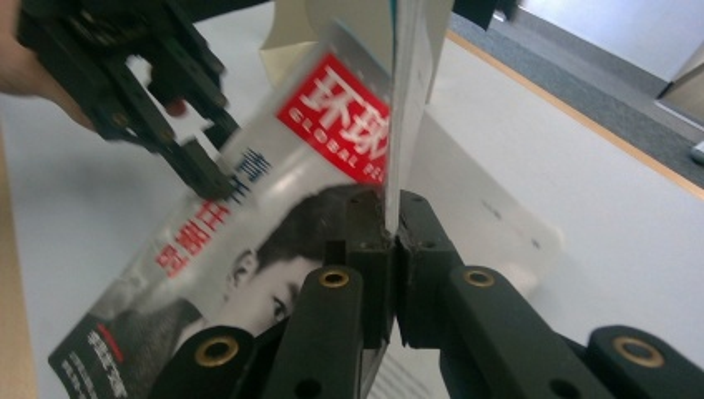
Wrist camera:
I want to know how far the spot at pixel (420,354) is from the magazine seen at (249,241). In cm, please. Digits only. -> 13.3
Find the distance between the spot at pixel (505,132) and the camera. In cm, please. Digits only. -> 37.0
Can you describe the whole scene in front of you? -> A glossy magazine with a red title block and a person's face on its cover lies at an angle on a white tabletop. Your black jaws, with brass-coloured fittings, are around a thin upright item, and a second black gripper is at the left near a person's hand. Beyond the table's wood-coloured edge, a grey floor is visible.
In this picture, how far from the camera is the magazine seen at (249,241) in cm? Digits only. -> 20.5
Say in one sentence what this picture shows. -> Black gripper jaws close around a thin upright item above a glossy magazine with Chinese text on a white table, while a hand holds another black gripper to the left.
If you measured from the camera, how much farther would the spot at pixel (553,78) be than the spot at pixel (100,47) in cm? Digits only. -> 139.2
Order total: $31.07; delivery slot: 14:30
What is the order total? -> The order total is $31.07.
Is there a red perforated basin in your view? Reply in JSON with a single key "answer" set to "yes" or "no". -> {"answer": "no"}
